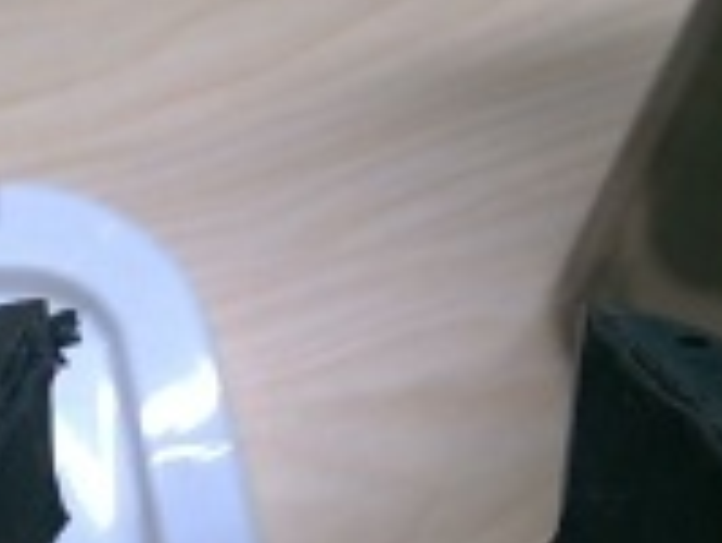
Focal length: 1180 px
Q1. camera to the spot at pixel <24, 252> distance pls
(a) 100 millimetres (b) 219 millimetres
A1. b

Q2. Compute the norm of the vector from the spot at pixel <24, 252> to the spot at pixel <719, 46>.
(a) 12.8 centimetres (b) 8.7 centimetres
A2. a

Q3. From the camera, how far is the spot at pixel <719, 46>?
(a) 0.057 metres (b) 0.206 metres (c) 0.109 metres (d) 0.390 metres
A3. b

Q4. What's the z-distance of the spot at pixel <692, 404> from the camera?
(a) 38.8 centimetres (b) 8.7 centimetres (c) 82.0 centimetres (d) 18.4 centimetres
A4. b

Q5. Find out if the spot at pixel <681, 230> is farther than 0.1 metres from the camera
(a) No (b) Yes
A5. b

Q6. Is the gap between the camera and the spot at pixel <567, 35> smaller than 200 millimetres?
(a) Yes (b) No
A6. b

